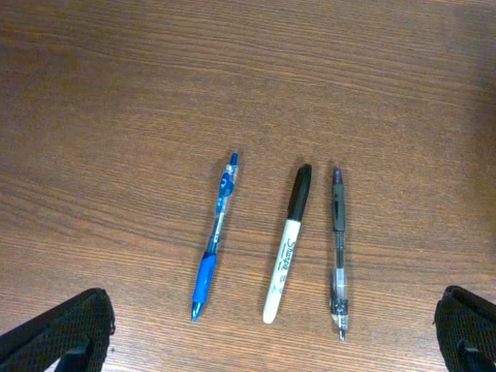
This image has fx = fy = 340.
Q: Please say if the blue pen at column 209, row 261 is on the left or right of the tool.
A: left
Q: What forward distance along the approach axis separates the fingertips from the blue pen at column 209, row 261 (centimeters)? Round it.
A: 15
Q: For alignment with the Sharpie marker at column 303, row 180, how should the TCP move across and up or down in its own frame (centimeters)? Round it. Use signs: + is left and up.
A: -2, -5
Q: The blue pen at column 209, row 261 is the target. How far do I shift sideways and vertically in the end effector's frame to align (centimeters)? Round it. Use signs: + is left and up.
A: 6, -11
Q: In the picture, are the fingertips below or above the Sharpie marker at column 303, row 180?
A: below
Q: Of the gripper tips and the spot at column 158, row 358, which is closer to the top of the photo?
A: the gripper tips
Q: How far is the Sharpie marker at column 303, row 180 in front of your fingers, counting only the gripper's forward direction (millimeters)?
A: 190
